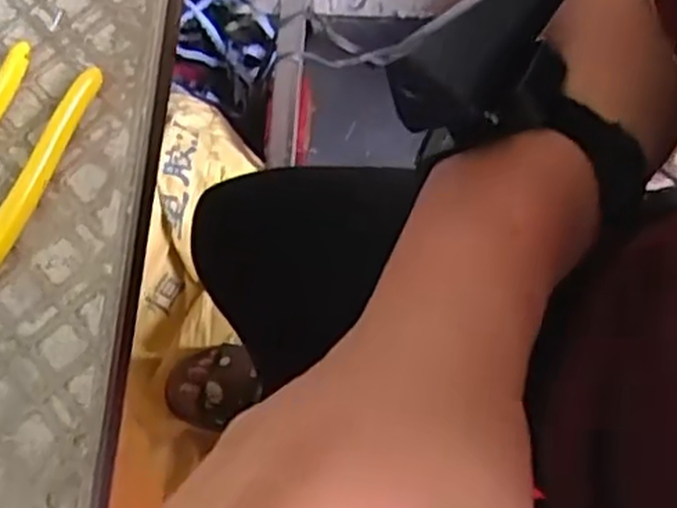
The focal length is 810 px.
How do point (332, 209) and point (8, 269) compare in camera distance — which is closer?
point (8, 269)

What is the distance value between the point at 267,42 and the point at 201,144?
292 millimetres

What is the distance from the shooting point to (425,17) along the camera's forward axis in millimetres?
1282

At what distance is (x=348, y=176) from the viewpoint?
56.5 centimetres

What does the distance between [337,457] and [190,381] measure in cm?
75.6

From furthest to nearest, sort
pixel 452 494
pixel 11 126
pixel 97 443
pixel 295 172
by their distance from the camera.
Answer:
pixel 295 172 → pixel 11 126 → pixel 97 443 → pixel 452 494

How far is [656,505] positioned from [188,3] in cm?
110.6

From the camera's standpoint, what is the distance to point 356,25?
1296 mm

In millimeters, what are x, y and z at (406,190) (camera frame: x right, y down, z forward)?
(47, -45, 570)

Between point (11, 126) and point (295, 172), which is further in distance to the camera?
point (295, 172)

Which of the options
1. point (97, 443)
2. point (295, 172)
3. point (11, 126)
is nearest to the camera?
point (97, 443)

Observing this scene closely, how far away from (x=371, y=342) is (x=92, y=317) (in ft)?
0.452

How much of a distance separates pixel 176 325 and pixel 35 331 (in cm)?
71.4

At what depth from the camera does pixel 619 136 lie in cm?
29.8

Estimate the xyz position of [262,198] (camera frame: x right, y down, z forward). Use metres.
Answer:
(-0.055, -0.040, 0.576)

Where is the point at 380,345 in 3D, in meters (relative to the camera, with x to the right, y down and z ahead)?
(0.011, 0.026, 0.233)

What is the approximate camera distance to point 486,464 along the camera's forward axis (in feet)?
0.683

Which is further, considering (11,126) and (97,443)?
(11,126)

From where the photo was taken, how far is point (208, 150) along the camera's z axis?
1037 millimetres

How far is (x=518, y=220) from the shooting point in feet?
0.848

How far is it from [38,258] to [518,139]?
0.648 feet

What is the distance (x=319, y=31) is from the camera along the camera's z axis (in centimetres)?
120.6

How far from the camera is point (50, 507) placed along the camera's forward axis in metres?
0.299
